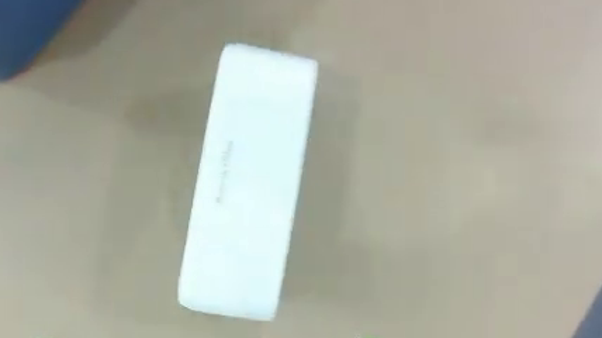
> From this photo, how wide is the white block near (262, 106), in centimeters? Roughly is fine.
5 cm
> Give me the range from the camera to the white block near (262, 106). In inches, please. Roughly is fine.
9 in
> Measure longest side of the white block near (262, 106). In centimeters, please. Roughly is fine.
13 cm
